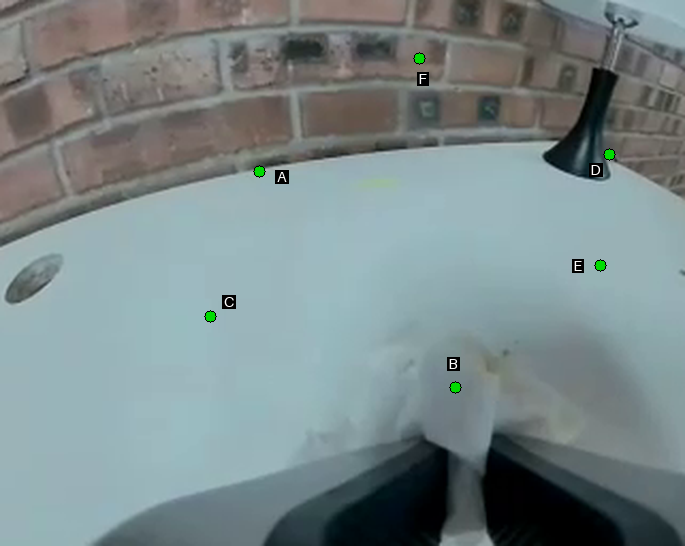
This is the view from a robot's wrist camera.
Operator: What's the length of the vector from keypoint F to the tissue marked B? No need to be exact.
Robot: 358 millimeters
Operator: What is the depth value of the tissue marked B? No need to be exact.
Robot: 95 millimeters
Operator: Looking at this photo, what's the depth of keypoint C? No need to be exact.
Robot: 188 millimeters
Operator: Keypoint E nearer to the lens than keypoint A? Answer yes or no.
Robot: Yes
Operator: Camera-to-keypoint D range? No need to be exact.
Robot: 491 millimeters
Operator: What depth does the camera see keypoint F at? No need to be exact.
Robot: 318 millimeters
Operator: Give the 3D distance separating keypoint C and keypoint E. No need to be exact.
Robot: 264 millimeters
